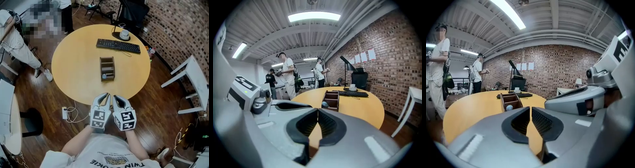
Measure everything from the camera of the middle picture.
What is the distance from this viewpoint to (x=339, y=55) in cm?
246.5

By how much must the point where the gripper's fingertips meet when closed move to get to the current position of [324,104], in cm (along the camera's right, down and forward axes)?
(4.3, 6.2, 15.7)

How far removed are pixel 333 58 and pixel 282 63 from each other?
4.078 m

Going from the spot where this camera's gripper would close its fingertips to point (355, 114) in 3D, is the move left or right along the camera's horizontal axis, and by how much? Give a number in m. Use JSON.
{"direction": "right", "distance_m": 0.236}

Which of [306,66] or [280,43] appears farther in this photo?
[306,66]

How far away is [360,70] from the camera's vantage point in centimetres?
112.3

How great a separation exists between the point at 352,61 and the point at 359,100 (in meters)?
1.994

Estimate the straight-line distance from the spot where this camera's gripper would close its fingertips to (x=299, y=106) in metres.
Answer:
0.052

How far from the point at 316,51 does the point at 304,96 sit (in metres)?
3.229

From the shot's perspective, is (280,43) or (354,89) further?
(280,43)

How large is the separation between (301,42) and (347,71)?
2.946m

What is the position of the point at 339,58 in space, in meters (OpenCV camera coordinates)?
(1.235, -1.438, 2.599)

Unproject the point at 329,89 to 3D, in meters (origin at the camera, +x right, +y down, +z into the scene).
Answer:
(0.211, 0.107, 0.881)

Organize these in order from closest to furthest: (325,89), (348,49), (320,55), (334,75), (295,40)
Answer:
(325,89), (348,49), (295,40), (334,75), (320,55)

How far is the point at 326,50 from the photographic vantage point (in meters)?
2.805

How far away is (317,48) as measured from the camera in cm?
283.4

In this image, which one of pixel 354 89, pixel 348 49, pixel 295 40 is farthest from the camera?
pixel 295 40

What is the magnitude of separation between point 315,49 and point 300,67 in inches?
102.25

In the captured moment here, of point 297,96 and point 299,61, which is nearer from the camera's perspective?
point 297,96

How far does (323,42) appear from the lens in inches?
100.86

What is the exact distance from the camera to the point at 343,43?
191.5 cm

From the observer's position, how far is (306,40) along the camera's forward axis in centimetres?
218.4

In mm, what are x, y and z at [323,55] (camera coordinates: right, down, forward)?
(402, -2231, 3604)

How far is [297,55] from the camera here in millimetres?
3746

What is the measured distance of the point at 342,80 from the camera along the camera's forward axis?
8.579 ft

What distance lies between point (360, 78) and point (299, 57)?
15.614 ft

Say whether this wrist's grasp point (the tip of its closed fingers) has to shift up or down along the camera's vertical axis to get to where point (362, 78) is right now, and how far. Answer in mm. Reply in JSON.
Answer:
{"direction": "up", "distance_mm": 181}
